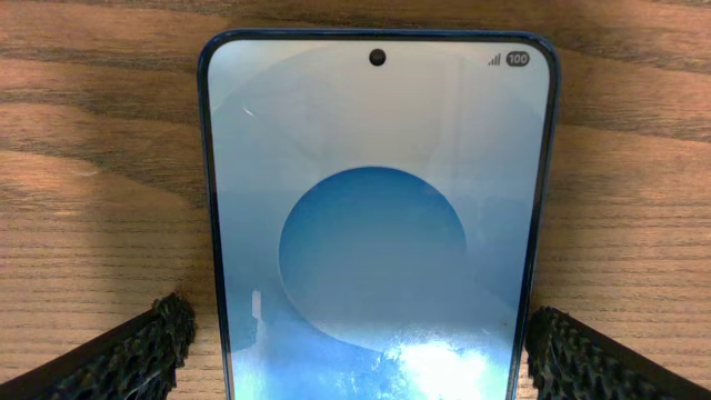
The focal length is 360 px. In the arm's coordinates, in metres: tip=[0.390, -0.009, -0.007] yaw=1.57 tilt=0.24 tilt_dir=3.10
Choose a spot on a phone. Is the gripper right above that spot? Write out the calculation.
Phone: pixel (372, 222)
Where the gripper would land: (354, 328)
Error right in the picture ~ 0.004 m
Error up in the picture ~ 0.030 m
Picture right, in the arm's axes = (cos(yaw), sin(yaw)) = (cos(1.57), sin(1.57)) = (0.001, 1.000)
Picture up, in the arm's axes = (-sin(yaw), cos(yaw)) = (-1.000, 0.001)
Move = error right * picture right + error up * picture up = 0.004 * (0.001, 1.000) + 0.030 * (-1.000, 0.001) = (-0.030, 0.004) m
New position = tip + move = (0.390, -0.009) + (-0.030, 0.004) = (0.360, -0.005) m
Distance to move = sqrt((-0.030)**2 + 0.004**2) = 0.030 m
Lined up (within 0.02 m)? 0.030 >= 0.02, so no
